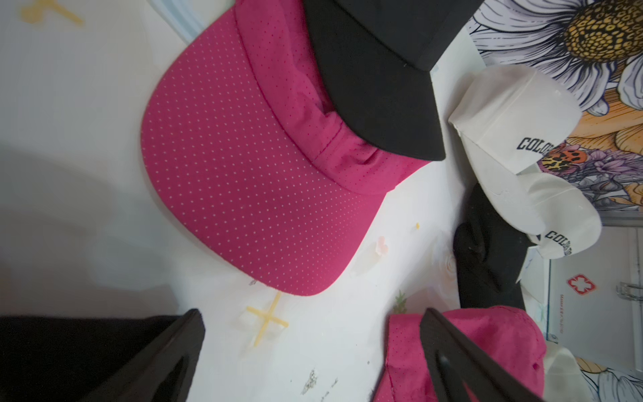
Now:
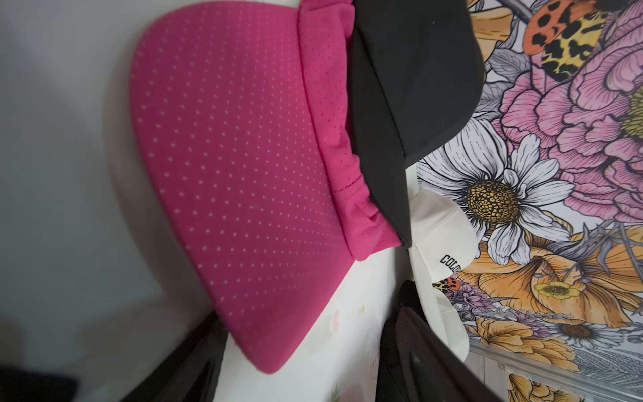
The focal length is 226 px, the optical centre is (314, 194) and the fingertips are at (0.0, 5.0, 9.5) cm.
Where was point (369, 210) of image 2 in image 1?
[364, 154]
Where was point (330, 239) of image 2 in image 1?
[327, 195]
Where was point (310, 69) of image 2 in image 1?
[257, 66]
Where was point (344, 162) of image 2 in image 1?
[311, 134]
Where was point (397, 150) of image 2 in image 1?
[396, 67]
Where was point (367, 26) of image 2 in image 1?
out of view
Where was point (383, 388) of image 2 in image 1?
[466, 284]
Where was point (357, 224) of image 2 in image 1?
[348, 175]
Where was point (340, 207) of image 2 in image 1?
[323, 170]
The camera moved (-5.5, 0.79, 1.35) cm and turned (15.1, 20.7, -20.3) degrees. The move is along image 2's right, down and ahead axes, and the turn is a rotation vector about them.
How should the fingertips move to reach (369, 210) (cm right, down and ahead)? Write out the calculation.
Same point in image 1: (364, 154)
Lens distortion: small
Without the rotation = (364, 154) rotated by (-15.1, -20.7, 20.3) degrees = (283, 219)
Shift in x = 283 − 369 = -86 px
Pixels from centre = 283 − 314 = -31 px
Depth = (focal length × move right − pixels from centre × move ahead) / shift = (226 × (-5.5) − (-31) × 1.35) / (-86) = (-1243 − (-41.85)) / (-86) = -1201.15 / (-86) = 14.0 cm
Right of the camera = (x − centre x) × depth / focal length = (369 − 314) × 14.0 / 226 = 3.4 cm
Down from the camera = (y − centre y) × depth / focal length = (210 − 194) × 14.0 / 226 = 1.0 cm
Offset = (right, down, depth) − fingertips = (3.4, 1.0, 14.0) − (0.0, 5.0, 9.5) = (3.4, -4.0, 4.5) cm
Between the fingers? no
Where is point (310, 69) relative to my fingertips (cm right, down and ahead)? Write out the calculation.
Same point in image 1: (257, 66)
Lens distortion: small
Without the rotation = (257, 66) rotated by (-15.1, -20.7, 20.3) degrees = (214, 99)
Shift in x = 214 − 310 = -96 px
Pixels from centre = 214 − 314 = -100 px
Depth = (focal length × move right − pixels from centre × move ahead) / shift = (226 × (-5.5) − (-100) × 1.35) / (-96) = (-1243 − (-135)) / (-96) = -1108 / (-96) = 11.5 cm
Right of the camera ≈ -0.2 cm
Down from the camera ≈ -5.9 cm
Offset = (right, down, depth) − fingertips = (-0.2, -5.9, 11.5) − (0.0, 5.0, 9.5) = (-0.2, -10.9, 2.0) cm
Between the fingers? no
